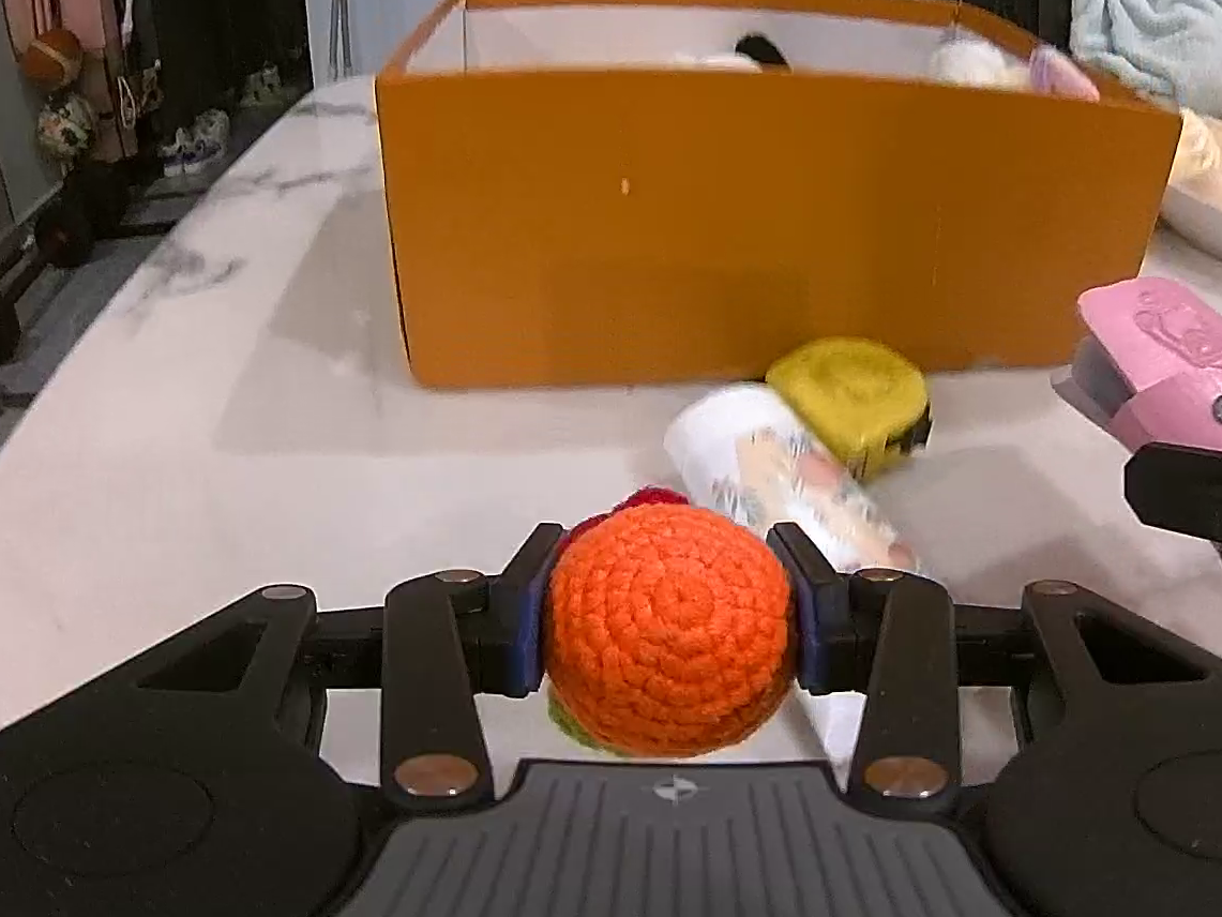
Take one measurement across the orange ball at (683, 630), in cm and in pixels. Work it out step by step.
Actual size: about 3.4 cm
Edges: (546, 630), (793, 630)
Size in the image = 793 - 546 = 247 px
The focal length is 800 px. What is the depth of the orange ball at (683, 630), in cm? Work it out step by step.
Distance from the camera = focal length * actual size / size in the image = 800 * 3.4 / 247 = 11.0 cm
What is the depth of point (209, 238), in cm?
38.9
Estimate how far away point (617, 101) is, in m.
0.233
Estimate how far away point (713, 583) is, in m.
0.106
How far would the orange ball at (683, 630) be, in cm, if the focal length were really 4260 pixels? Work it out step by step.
Distance from the camera = focal length * actual size / size in the image = 4260 * 3.4 / 247 = 58.6 cm
